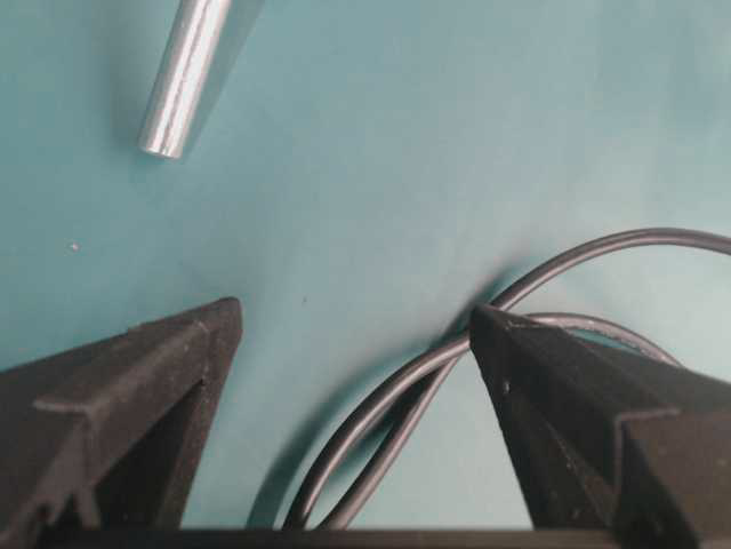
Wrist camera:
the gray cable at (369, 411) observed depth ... 18.3 centimeters.
